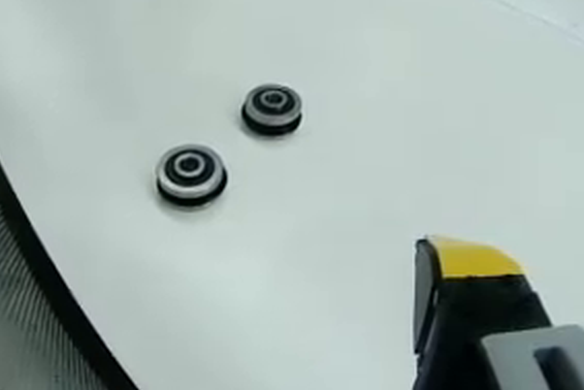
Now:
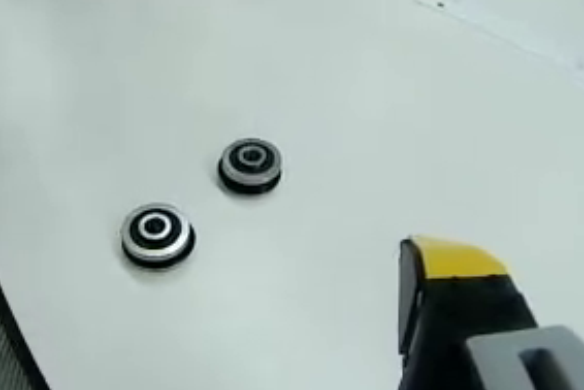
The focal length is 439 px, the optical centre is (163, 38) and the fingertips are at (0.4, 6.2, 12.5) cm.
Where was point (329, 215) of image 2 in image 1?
[348, 155]
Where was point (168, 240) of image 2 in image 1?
[201, 178]
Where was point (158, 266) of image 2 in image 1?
[192, 203]
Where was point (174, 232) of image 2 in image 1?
[207, 170]
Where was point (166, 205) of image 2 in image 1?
[198, 145]
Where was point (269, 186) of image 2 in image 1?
[291, 127]
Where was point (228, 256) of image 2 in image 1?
[256, 197]
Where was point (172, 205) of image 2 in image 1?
[203, 145]
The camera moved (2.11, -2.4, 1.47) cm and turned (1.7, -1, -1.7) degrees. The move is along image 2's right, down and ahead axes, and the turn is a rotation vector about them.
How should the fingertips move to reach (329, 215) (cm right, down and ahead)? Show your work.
In image 1: (348, 155)
Lens distortion: too large to triangulate
Estimated depth ≈ 25.7 cm
Right of the camera ≈ 10.9 cm
Down from the camera ≈ 11.6 cm
Offset = (right, down, depth) - fingertips = (10.9, 11.6, 25.7) - (0.4, 6.2, 12.5) = (10.5, 5.4, 13.2) cm
Is that point where the fingertips would close? no
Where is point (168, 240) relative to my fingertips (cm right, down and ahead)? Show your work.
In image 1: (201, 178)
Lens distortion: too large to triangulate
Estimated depth ≈ 23.3 cm
Right of the camera ≈ 0.3 cm
Down from the camera ≈ 11.6 cm
Offset = (right, down, depth) - fingertips = (0.3, 11.6, 23.3) - (0.4, 6.2, 12.5) = (-0.1, 5.4, 10.8) cm
Is that point where the fingertips would close? no
